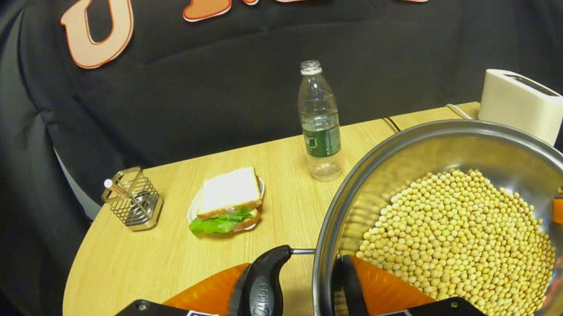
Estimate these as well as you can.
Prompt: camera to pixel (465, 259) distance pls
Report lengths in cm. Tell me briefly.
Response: About 12.3 centimetres.

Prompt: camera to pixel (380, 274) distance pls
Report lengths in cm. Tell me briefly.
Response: About 10.5 centimetres.

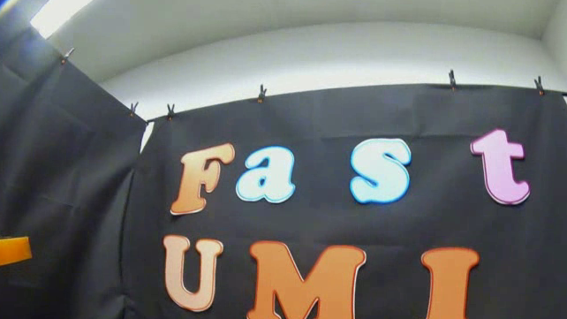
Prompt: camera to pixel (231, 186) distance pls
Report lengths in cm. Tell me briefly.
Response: About 94.2 centimetres.

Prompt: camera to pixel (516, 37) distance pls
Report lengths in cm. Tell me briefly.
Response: About 158.5 centimetres.

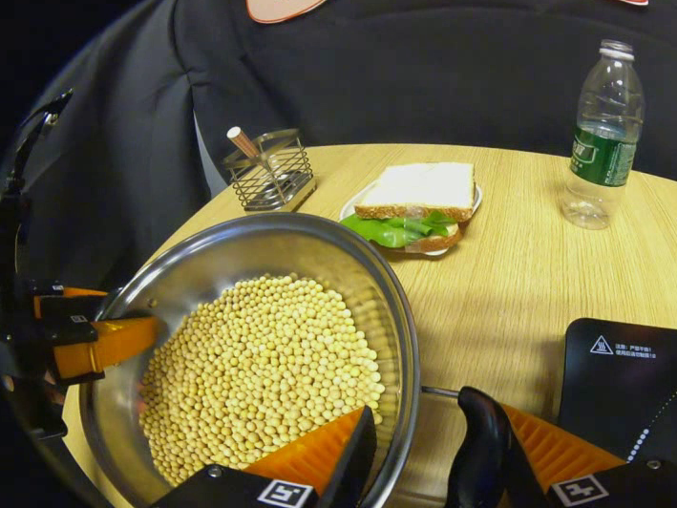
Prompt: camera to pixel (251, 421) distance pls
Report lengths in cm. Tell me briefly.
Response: About 18.1 centimetres.

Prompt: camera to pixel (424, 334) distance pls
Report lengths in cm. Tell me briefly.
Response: About 22.6 centimetres.

